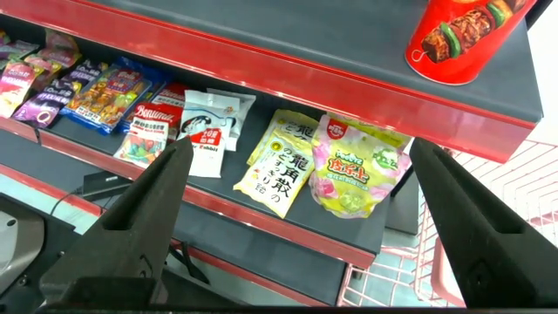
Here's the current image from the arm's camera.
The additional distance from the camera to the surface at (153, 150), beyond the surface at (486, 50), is 47cm.
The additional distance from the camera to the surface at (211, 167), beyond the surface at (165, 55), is 37cm.
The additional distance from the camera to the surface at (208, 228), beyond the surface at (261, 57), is 76cm.
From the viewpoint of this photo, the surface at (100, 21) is 30cm away.
